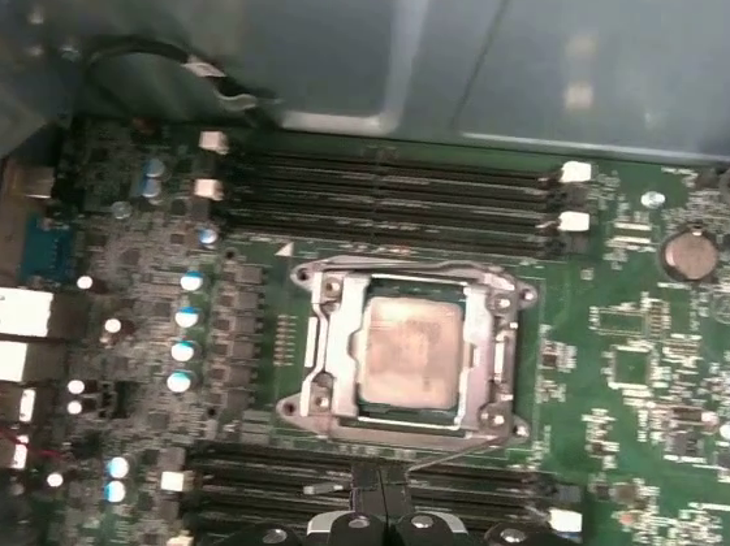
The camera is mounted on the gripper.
The camera sees the cpu cover at (329,349) at a depth of 8.2 in.
distance from the green circuit board at (635,363) to the cpu cover at (329,349) is roughly 5.0 in
Seen from the camera, the round coin battery at (687,250) lies at a depth of 8.6 in.
The estimated depth of the green circuit board at (635,363) from the camera is 8.5 in.
Along the camera's viewing axis, the surface at (60,414) is 8.1 in out.
The nearer to the camera, of the surface at (448,456) and the surface at (670,53), is the surface at (670,53).
The camera's distance to the surface at (418,420) comes out to 8.2 in.
